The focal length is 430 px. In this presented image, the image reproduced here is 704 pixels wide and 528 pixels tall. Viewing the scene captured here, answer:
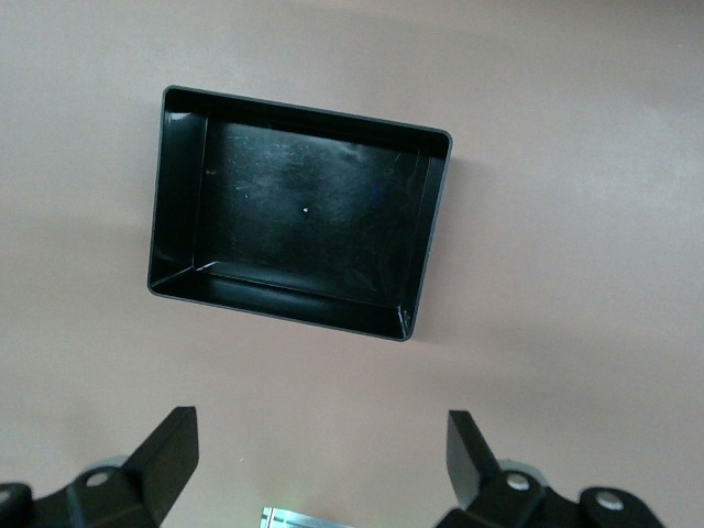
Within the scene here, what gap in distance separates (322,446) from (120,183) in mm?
483

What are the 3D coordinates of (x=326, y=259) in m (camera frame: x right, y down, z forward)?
(-0.040, -0.009, 0.592)

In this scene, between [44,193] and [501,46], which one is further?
[44,193]

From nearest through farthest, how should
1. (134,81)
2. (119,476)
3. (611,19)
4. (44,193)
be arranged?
(119,476) → (611,19) → (134,81) → (44,193)

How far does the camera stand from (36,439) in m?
0.679

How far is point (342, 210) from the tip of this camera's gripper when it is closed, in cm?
43.5

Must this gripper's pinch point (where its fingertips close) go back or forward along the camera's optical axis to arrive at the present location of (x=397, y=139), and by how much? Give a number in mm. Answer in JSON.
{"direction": "forward", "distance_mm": 363}

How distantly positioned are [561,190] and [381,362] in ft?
1.109

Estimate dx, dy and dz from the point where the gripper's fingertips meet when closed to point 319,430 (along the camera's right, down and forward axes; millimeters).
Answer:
(-43, 190, 479)

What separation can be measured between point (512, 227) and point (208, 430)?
541 millimetres

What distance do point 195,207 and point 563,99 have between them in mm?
503

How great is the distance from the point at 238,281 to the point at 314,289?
0.108m

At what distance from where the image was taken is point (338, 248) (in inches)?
23.14

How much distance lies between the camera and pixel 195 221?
59.1cm

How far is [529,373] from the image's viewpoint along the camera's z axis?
0.603 meters

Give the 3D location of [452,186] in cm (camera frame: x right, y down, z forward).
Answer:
(12.9, -10.5, 56.2)

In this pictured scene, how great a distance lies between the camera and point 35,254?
0.620 m

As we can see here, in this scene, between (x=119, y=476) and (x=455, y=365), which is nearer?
(x=119, y=476)

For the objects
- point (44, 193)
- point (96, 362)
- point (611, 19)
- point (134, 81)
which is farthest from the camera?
point (96, 362)

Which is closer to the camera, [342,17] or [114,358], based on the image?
[342,17]

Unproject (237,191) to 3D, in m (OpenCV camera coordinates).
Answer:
(-0.161, -0.101, 0.582)

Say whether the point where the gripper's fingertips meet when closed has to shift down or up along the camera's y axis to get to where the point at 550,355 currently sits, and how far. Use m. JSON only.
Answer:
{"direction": "down", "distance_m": 0.067}

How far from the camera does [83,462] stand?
2.239 ft

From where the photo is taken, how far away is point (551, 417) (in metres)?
0.613

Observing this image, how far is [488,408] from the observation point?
61.8cm

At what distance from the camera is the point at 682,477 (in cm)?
61.7

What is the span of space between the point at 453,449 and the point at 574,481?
63.2 cm
